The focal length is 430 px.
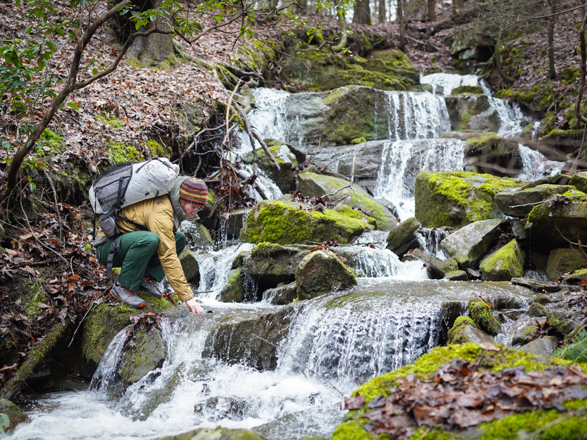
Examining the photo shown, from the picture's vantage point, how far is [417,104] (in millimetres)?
15095

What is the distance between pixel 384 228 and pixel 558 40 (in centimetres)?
1388

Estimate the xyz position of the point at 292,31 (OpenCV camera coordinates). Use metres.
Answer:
(-0.02, -7.59, 17.49)

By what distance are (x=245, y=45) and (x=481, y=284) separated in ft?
42.2

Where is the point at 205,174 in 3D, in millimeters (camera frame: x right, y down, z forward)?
(-1970, -1022, 9650)

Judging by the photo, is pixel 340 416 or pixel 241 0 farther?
pixel 241 0

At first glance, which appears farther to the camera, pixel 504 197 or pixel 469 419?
pixel 504 197

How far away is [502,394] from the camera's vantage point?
2.10 meters

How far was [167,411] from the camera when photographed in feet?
12.7

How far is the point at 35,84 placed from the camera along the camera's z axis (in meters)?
4.83

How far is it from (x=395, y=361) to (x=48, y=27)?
509 cm

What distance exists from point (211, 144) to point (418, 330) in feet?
23.4

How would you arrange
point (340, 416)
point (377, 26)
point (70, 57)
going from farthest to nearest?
point (377, 26) > point (70, 57) > point (340, 416)

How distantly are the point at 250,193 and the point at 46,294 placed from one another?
16.7ft

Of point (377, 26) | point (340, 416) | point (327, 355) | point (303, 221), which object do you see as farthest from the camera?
point (377, 26)

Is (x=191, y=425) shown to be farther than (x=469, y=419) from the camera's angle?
Yes

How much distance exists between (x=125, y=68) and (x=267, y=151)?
4.25 m

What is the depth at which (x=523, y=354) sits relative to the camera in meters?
2.53

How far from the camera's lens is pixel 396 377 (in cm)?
256

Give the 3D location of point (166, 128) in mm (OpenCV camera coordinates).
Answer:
(-2563, -1855, 8754)

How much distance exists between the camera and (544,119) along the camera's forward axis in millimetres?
13196

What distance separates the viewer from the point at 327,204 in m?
9.18

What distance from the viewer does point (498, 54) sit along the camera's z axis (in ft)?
57.7
